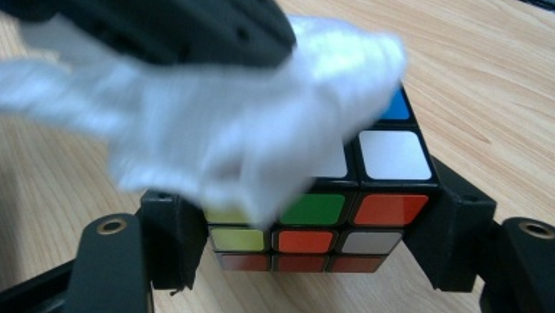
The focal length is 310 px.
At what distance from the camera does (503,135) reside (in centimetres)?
20.0

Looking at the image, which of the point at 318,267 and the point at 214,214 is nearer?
the point at 214,214

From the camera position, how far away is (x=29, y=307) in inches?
2.30

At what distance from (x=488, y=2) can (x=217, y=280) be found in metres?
0.351

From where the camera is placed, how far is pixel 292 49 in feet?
0.208

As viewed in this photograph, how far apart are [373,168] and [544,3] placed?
195.6cm

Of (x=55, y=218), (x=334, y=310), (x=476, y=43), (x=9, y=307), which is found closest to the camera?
(x=9, y=307)

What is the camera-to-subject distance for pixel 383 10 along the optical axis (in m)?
0.299

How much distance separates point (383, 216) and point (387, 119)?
0.022m

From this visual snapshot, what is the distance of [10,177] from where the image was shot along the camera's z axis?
0.603 ft

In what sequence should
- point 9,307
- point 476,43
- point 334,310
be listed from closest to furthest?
point 9,307
point 334,310
point 476,43

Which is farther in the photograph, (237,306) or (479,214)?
(237,306)

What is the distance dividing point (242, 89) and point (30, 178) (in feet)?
0.626

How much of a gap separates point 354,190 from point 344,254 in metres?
0.033

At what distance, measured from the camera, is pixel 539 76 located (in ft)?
0.771

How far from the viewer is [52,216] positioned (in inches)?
6.60

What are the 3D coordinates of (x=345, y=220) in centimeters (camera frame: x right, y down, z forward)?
(1.5, 1.4, 7.1)

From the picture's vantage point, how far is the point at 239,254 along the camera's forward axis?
8.7cm

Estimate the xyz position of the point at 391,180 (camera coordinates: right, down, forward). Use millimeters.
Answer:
(22, 5, 62)

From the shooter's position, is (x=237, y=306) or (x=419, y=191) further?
(x=237, y=306)

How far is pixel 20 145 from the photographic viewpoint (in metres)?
0.199

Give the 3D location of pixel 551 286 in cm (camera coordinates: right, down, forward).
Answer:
(4.0, 1.9, 4.7)

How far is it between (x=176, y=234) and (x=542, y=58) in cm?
31.0
